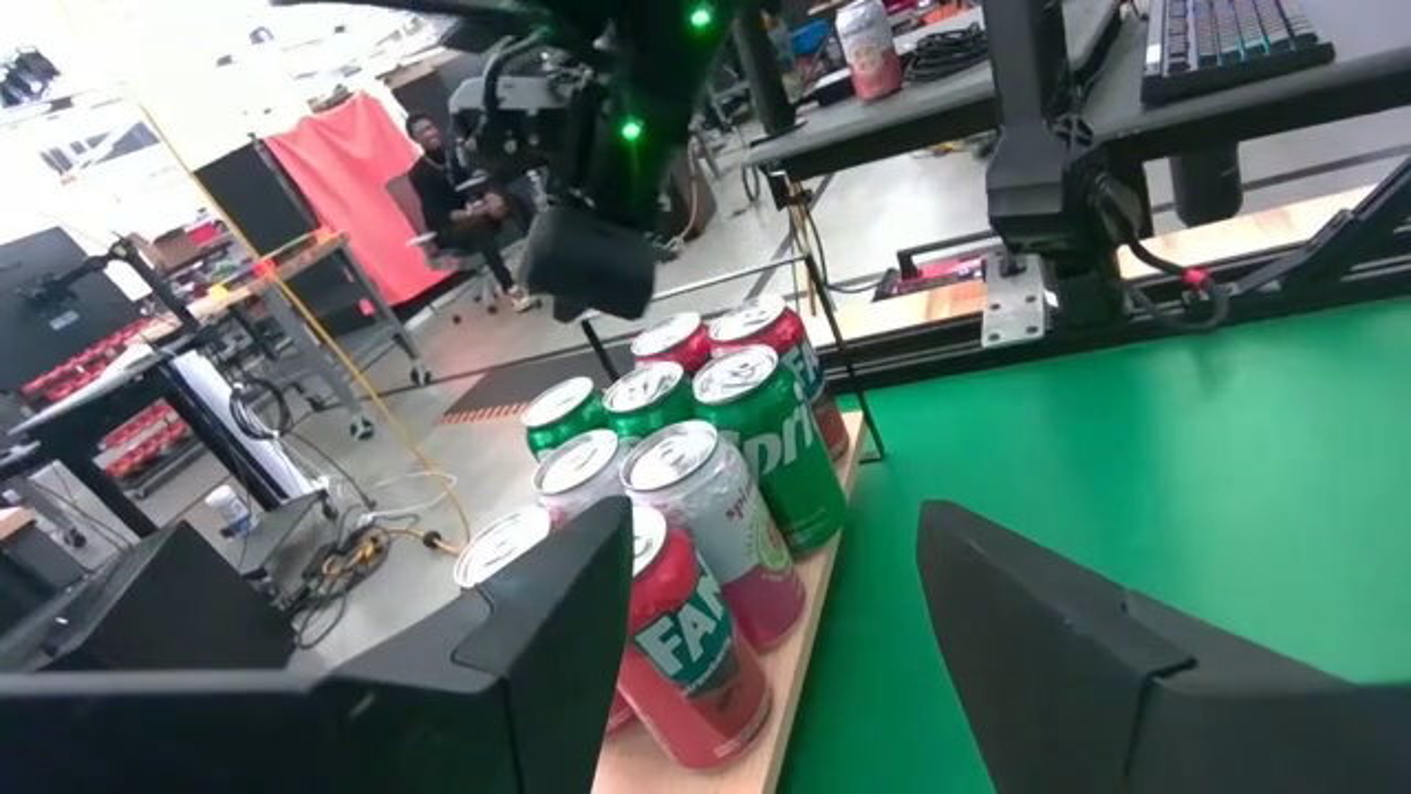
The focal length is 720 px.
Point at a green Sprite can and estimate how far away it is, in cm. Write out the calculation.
Location: (561, 415)
Edges: (527, 433), (597, 397)
Span in the image = sqrt((597 - 527)^2 + (433 - 397)^2) = 79 px
Actual span ≈ 5.2 cm
Distance from the camera = focal length * actual span / span in the image = 720 * 5.2 / 79 = 47.4 cm
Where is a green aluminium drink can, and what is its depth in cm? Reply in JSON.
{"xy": [752, 404], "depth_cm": 39.3}
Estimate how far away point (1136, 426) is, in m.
0.478
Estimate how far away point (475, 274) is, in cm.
561.0
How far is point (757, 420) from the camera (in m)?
0.394
